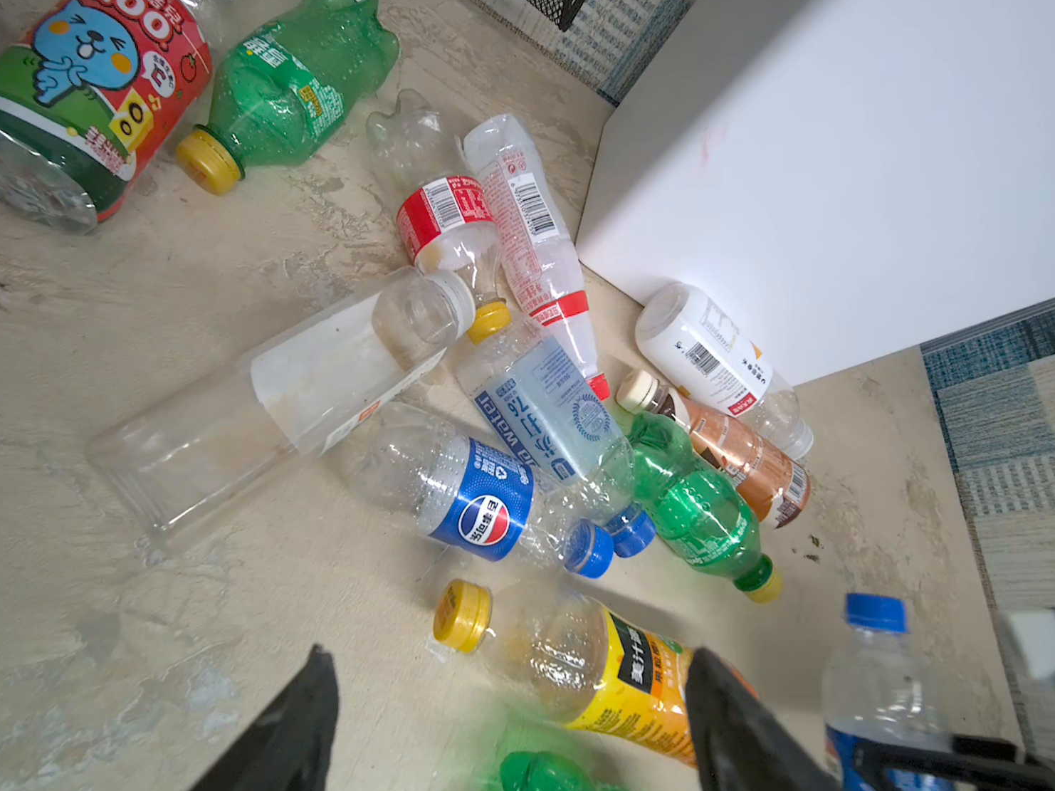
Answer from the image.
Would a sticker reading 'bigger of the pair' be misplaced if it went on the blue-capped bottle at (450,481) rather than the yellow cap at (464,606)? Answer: No.
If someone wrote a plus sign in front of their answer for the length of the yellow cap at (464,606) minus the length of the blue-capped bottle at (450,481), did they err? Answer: Yes.
